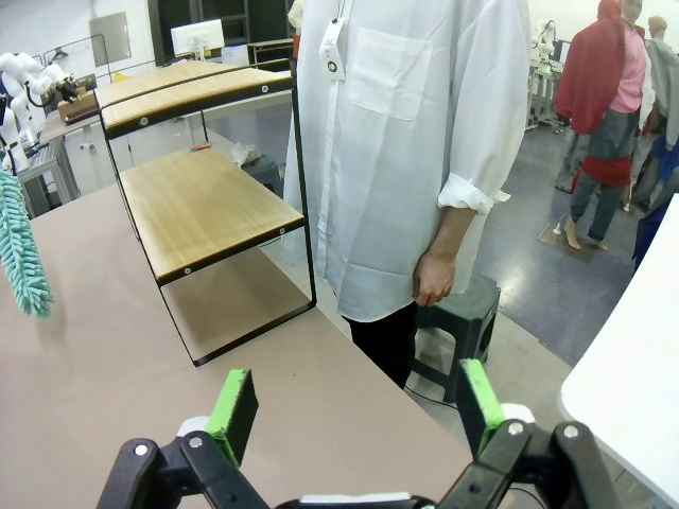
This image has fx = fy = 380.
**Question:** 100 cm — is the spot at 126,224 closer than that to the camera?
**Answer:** Yes.

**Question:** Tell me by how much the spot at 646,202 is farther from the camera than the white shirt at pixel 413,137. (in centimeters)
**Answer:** 181.7 cm.

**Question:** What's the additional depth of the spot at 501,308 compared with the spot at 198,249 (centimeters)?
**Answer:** 126.1 cm.

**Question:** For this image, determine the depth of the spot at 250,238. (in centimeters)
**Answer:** 45.9 cm.

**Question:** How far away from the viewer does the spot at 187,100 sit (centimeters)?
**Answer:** 32.9 cm.

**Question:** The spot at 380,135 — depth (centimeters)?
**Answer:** 57.7 cm.

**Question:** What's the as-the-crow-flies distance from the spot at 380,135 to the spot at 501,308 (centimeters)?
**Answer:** 139.0 cm.

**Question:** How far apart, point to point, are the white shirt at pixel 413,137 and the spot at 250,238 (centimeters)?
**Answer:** 29.2 cm.

